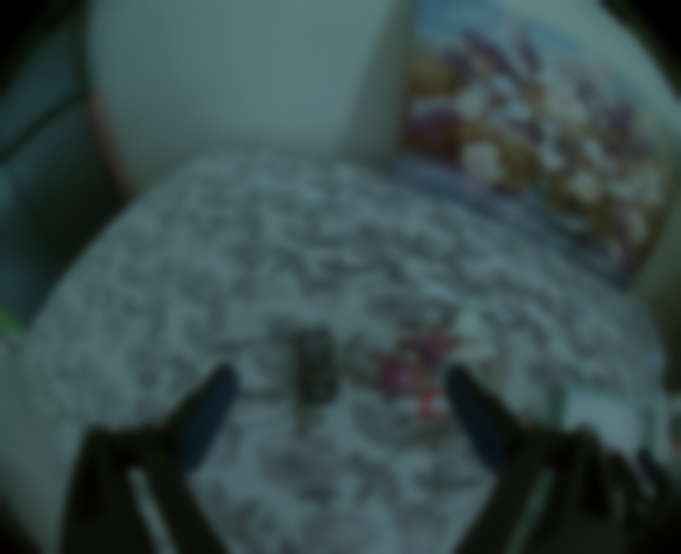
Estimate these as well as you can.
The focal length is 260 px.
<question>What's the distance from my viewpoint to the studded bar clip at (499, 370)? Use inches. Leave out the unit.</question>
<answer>9.0</answer>
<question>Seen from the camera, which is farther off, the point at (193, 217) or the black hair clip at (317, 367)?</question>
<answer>point at (193, 217)</answer>
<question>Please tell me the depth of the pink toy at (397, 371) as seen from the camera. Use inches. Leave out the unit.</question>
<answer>8.3</answer>
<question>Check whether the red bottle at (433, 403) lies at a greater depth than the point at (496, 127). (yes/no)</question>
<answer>No</answer>
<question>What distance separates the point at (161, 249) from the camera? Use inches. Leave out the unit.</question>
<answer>13.3</answer>
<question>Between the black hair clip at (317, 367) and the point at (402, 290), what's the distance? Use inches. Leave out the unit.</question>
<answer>5.3</answer>
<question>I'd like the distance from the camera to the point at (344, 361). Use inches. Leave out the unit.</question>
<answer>9.9</answer>
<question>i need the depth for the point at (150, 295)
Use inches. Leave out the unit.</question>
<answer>11.4</answer>
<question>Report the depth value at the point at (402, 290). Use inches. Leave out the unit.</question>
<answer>11.6</answer>
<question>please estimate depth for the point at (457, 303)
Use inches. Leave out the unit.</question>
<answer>11.6</answer>
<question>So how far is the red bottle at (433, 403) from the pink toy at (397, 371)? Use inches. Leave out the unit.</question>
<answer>1.9</answer>
